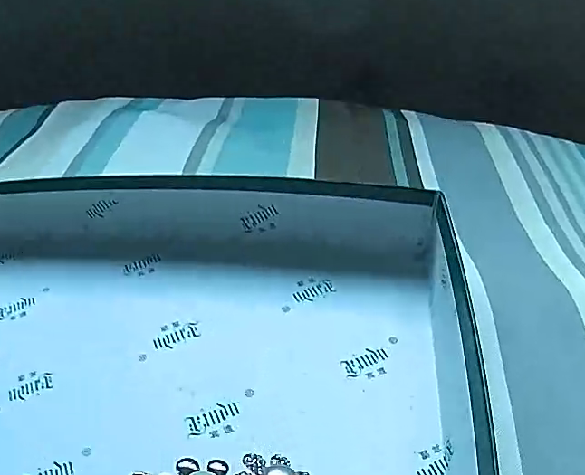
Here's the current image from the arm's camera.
Operator: Please give distance of pixel 302,337 from pixel 530,336. Report lengths in inches. Return JSON.
Robot: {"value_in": 3.8}
Operator: Estimate the real-world distance between pixel 458,406 and pixel 191,262. Report lengths in inches. Return JSON.
Robot: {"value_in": 5.2}
Operator: Is it more than 4 inches from the camera to pixel 530,336? Return JSON.
Robot: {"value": true}
Operator: If you stretched a string from pixel 129,103 straight to pixel 2,440, how long would it be? Report lengths in inches. Return JSON.
Robot: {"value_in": 12.3}
Operator: From this vantage point, how far off is pixel 191,262? Report lengths in inches. Return JSON.
Robot: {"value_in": 9.5}
Operator: Can you tell how far pixel 129,103 is from the camera? Report lengths in inches. Return JSON.
Robot: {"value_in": 16.6}
Operator: what depth is pixel 302,337 at
Report lengths in inches. Return JSON.
Robot: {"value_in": 8.2}
